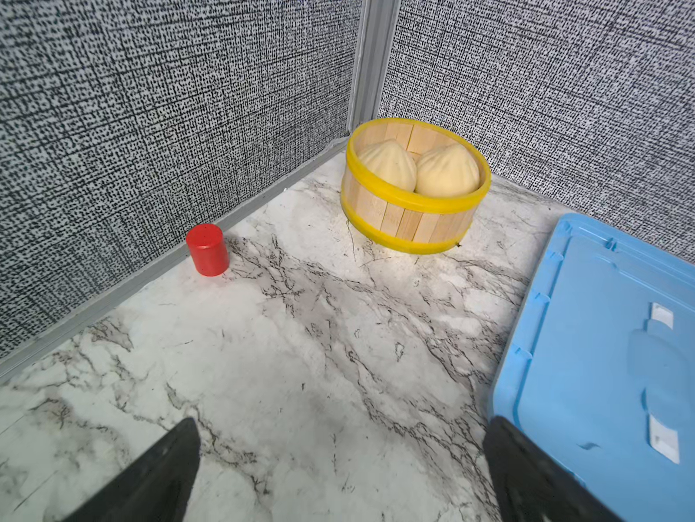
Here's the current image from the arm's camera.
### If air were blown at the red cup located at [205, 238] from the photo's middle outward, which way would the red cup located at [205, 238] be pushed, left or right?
Left.

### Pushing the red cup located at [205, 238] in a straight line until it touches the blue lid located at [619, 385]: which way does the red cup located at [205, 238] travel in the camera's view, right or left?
Right.

